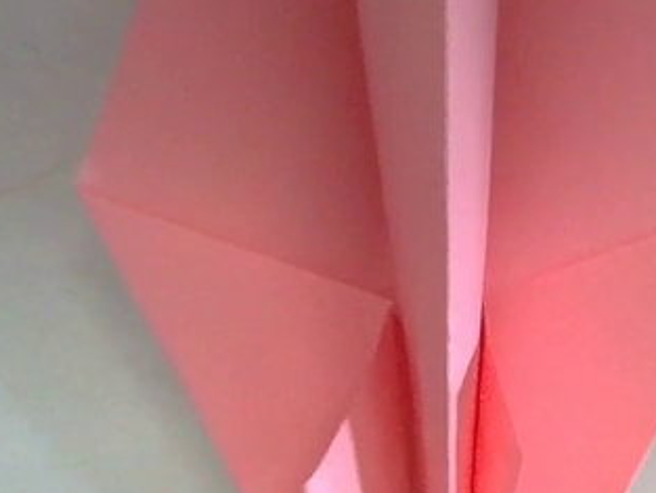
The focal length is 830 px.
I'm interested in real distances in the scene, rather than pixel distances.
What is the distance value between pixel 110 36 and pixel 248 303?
5.3 centimetres

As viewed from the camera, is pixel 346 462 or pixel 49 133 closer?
pixel 346 462

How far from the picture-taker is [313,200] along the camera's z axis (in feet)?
0.494

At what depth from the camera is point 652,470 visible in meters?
0.152

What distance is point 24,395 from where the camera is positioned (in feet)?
0.515

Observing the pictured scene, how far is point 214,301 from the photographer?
15.3 centimetres

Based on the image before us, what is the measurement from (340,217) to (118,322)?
0.147 ft

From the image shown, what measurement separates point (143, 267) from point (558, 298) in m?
0.076

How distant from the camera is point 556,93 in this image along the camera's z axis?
0.148m

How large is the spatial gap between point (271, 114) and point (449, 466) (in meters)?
0.069

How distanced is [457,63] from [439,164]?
0.056ft

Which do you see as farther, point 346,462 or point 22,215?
point 22,215

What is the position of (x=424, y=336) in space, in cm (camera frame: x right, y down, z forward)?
(1.6, 1.5, 13.8)

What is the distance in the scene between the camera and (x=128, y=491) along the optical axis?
0.157 m

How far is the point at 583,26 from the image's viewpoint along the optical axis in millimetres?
148

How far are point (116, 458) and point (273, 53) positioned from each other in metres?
0.080

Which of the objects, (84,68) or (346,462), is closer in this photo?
(346,462)

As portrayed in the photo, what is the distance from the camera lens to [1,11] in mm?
153

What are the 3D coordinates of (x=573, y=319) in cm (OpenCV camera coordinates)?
(4.6, 1.4, 15.0)

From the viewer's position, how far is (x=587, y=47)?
14.8cm

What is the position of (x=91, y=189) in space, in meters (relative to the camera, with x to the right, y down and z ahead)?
(-0.042, -0.010, 0.154)
